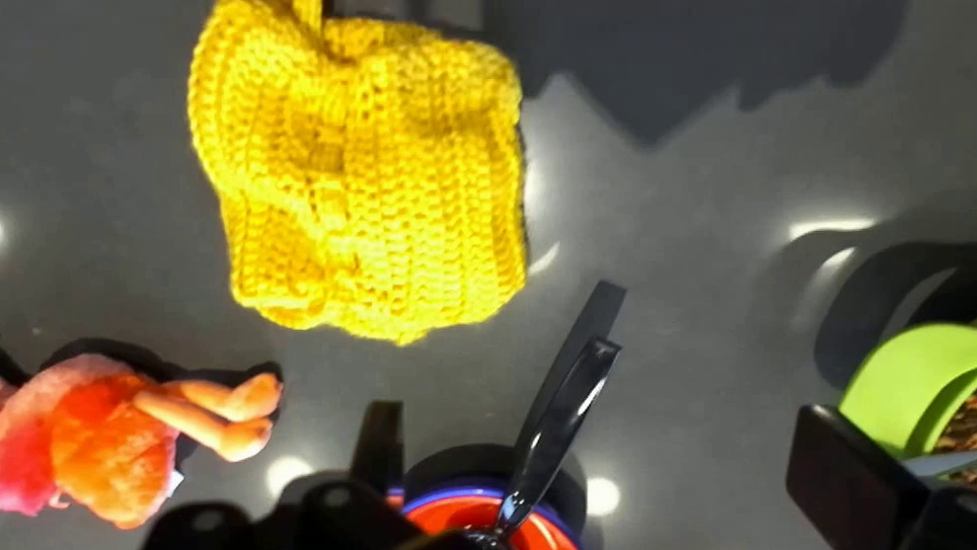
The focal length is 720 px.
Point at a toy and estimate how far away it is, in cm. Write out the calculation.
Position in the image: (8, 447)
Edge pixels: (79, 502), (94, 353)
Span in pixels = √((94 - 79)² + (502 - 353)²) = 150 px
Actual span ≈ 8.7 cm
Depth = focal length × actual span / span in pixels = 720 × 8.7 / 150 = 41.8 cm
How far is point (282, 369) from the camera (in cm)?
44.6
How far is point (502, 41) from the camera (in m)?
0.360
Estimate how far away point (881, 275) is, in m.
0.383
